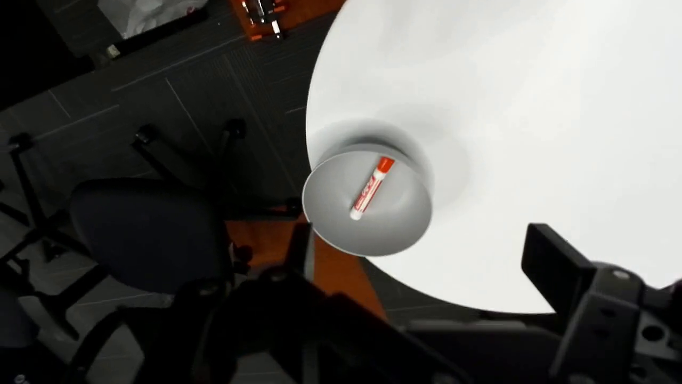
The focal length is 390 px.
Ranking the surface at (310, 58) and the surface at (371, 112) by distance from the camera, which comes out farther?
the surface at (310, 58)
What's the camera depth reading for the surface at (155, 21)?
1052 millimetres
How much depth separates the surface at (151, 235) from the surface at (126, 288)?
968 millimetres
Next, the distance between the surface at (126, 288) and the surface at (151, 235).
1210 millimetres
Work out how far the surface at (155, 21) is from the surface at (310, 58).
438 millimetres
